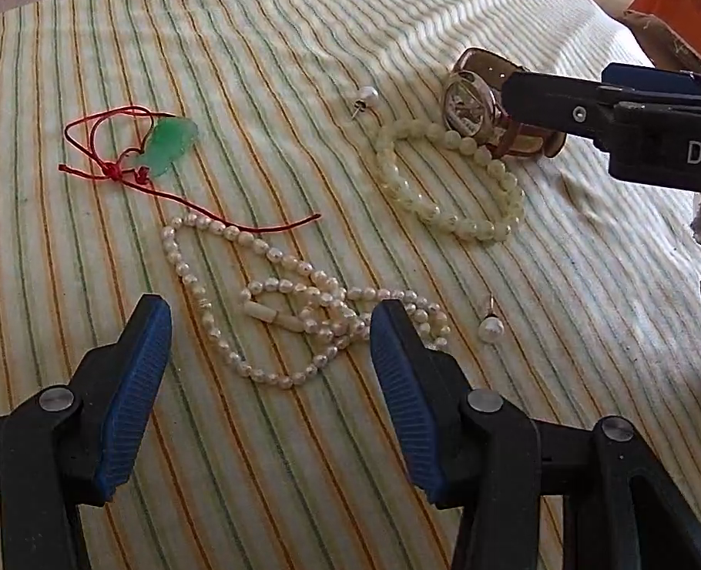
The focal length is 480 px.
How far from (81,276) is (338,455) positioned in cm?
8.8

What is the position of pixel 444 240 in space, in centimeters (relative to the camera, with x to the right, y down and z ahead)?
(3.3, -1.5, 16.5)

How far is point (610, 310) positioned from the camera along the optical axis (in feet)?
0.563

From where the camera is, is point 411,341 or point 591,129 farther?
point 591,129

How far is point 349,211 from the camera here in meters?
0.159

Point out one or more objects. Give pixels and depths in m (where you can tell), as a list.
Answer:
- green jade pendant (169, 145): 0.152 m
- pearl drop earring (490, 328): 0.148 m
- pearl stud (369, 97): 0.184 m
- pale bead bracelet (450, 186)
- pearl necklace (265, 310)
- striped towel (265, 472): 0.115 m

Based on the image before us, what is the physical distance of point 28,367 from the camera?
10.6cm

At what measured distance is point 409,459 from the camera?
0.289ft

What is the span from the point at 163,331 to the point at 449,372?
0.067 m

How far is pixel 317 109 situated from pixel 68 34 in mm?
123

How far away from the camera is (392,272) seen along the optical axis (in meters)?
0.153

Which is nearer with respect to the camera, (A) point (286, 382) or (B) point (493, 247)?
(A) point (286, 382)

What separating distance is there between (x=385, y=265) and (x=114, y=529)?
11.1cm

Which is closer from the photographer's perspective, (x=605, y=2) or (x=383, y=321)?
(x=383, y=321)

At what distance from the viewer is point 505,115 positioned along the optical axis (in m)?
0.178

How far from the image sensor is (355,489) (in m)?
0.119

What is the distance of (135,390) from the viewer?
8.6cm

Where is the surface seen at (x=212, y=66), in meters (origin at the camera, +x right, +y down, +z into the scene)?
(-0.056, -0.090, 0.177)
